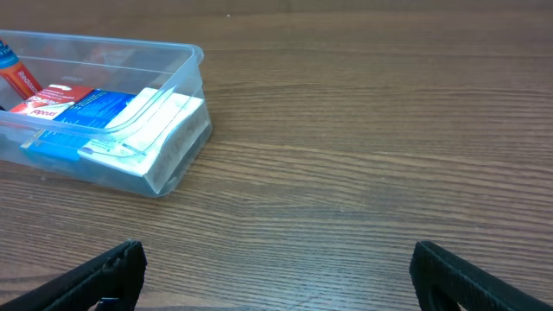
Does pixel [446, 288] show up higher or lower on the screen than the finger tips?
Lower

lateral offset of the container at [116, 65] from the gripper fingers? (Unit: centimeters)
left 18.3

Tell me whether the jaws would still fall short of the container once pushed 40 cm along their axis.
No

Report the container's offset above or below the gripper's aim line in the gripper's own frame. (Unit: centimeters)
up 3.2

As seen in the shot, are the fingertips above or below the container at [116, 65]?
Below

